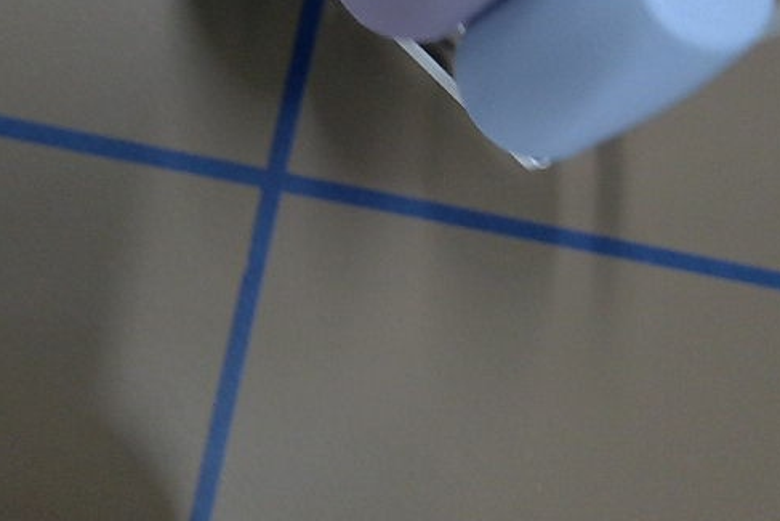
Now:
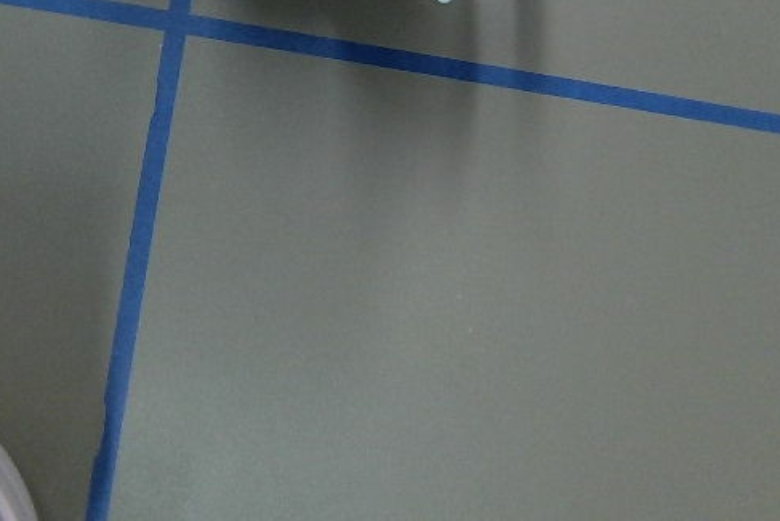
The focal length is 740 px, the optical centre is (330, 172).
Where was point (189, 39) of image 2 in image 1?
[285, 195]
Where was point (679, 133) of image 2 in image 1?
[742, 299]
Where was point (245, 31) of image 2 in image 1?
[338, 189]
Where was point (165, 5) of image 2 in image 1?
[263, 163]
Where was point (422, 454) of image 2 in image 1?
out of view
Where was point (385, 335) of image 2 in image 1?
[460, 494]
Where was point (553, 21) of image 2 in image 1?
[629, 187]
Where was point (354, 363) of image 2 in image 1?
out of view
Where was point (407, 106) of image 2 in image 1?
[490, 267]
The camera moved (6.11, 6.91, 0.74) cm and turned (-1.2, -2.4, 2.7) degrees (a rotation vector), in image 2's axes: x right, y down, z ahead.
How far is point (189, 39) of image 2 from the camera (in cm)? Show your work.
In image 1: (285, 195)
Lens distortion: small
With the camera's turn undone = (285, 195) rotated by (1.2, 2.4, -2.7) degrees = (317, 181)
Disparity in y = 181 - 39 = 142 px
Pixels from centre = 181 - 172 = 9 px
Depth = (focal length * move down - pixels from centre * move ahead) / disparity = (740 * 6.91 - 9 * 0.74) / 142 = (5113.4 - 6.66) / 142 = 5106.74 / 142 = 36.0 cm
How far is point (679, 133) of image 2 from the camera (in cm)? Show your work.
In image 1: (742, 299)
Lens distortion: small
With the camera's turn undone = (742, 299) rotated by (1.2, 2.4, -2.7) degrees = (788, 265)
Disparity in y = 265 - 133 = 132 px
Pixels from centre = 265 - 172 = 93 px
Depth = (focal length * move down - pixels from centre * move ahead) / disparity = (740 * 6.91 - 93 * 0.74) / 132 = (5113.4 - 68.82) / 132 = 5044.58 / 132 = 38.2 cm
